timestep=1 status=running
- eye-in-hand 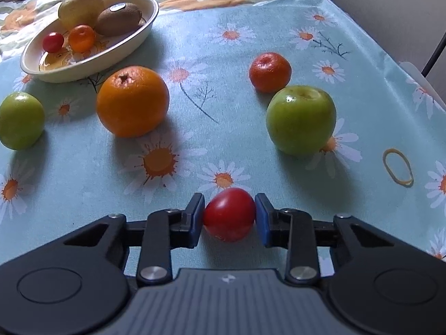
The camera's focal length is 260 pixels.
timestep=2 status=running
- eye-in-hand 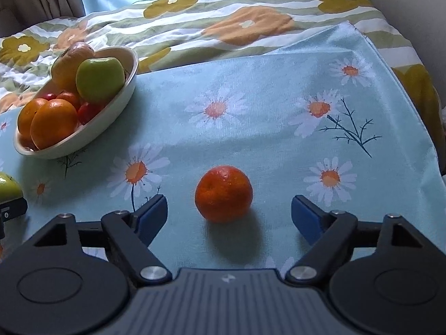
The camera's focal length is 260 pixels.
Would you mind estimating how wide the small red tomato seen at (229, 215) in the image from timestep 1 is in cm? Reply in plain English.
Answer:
I'd put it at 2.6 centimetres.
